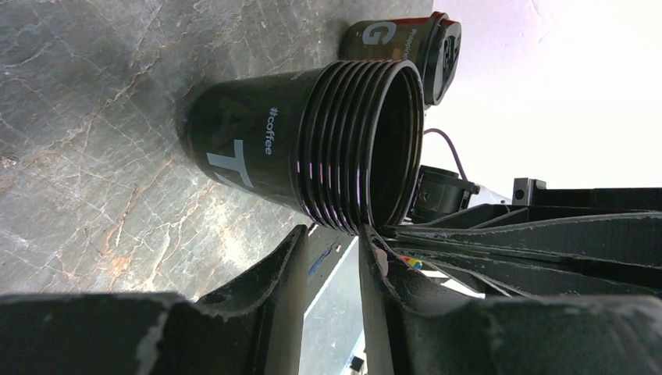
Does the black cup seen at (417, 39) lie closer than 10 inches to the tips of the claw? Yes
